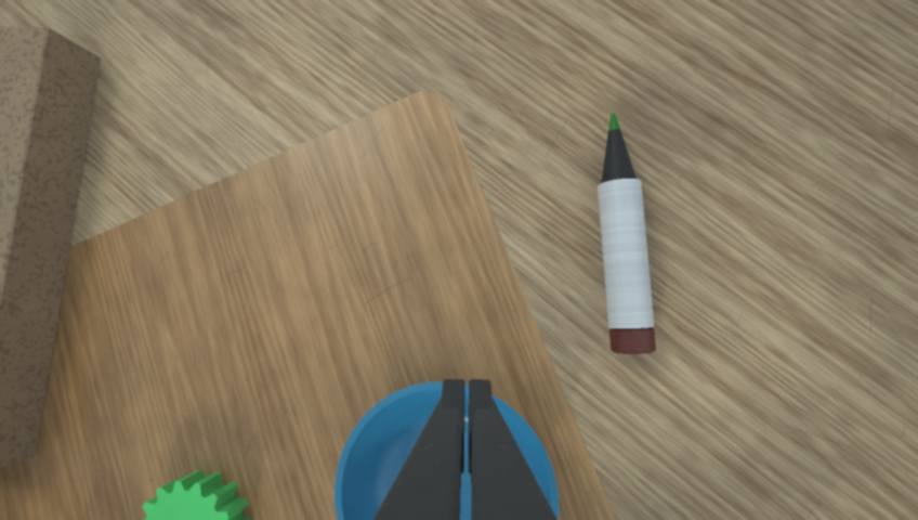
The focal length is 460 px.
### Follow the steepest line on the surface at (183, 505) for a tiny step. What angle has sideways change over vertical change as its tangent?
90°

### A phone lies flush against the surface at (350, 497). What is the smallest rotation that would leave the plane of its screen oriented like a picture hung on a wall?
22°

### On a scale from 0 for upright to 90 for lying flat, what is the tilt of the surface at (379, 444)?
37°

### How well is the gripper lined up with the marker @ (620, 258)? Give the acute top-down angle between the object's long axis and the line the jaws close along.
87°

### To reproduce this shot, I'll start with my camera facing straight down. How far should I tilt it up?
10°

